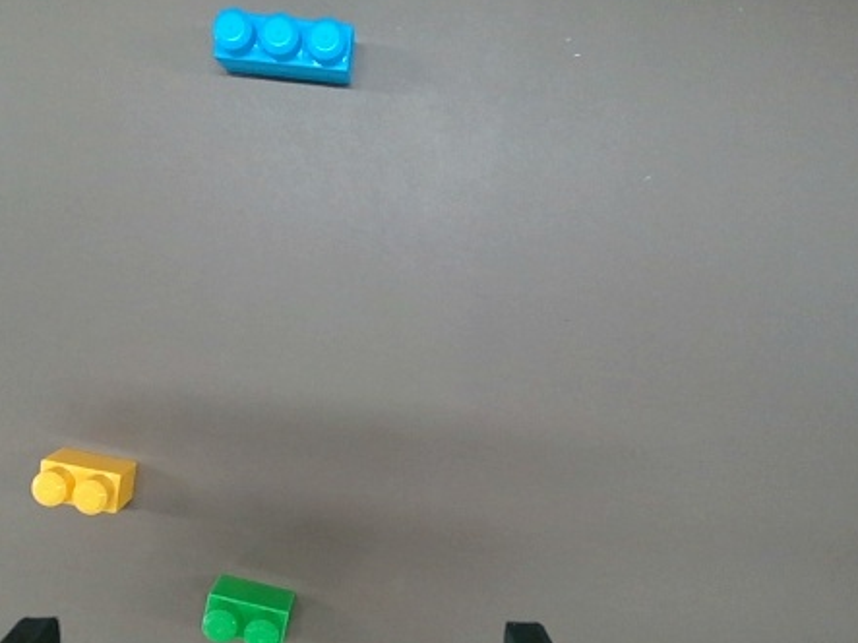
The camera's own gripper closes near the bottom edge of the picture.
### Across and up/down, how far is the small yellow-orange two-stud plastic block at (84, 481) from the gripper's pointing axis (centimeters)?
17.3 cm to the left, then 6.4 cm down

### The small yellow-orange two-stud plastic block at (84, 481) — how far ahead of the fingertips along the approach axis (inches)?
Roughly 15.0 in

